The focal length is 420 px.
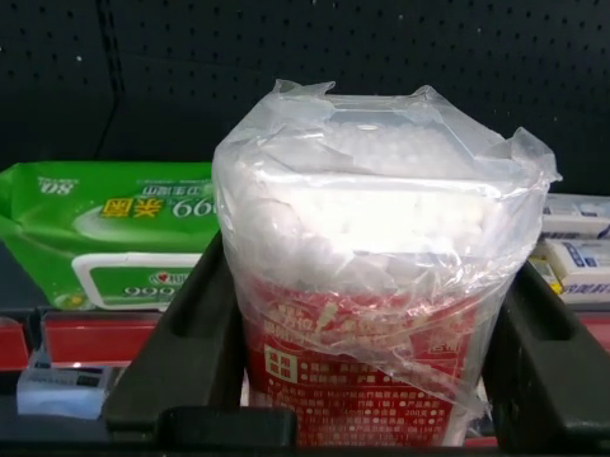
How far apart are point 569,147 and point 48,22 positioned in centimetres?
64.0

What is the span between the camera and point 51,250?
9.19 inches

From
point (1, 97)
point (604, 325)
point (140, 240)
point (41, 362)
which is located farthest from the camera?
point (1, 97)

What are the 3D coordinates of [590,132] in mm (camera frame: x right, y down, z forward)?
(401, -134, 561)

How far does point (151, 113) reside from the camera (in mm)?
479

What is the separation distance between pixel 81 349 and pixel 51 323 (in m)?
0.028

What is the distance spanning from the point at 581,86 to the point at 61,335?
2.070ft

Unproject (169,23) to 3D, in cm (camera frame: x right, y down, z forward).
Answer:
(-13.9, -21.3, 43.7)

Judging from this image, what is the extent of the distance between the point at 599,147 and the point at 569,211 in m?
0.250

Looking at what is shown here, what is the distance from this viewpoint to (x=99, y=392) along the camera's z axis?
61.2cm

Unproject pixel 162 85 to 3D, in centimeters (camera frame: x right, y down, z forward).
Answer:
(-16.1, -16.3, 48.1)

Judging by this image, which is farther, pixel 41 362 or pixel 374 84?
pixel 374 84

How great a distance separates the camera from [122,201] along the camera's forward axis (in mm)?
246

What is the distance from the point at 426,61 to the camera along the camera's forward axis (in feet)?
1.596

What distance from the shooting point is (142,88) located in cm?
48.1

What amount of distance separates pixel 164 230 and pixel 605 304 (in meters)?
0.402

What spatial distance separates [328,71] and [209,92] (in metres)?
0.141

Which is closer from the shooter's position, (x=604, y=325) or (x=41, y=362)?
(x=41, y=362)

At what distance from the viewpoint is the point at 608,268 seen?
1.128 ft

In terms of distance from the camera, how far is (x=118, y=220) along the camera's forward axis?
0.773 feet

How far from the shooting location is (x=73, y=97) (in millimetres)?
475

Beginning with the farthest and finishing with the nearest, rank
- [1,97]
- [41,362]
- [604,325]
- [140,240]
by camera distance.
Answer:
1. [1,97]
2. [604,325]
3. [41,362]
4. [140,240]

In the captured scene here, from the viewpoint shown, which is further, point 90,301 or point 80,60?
point 80,60
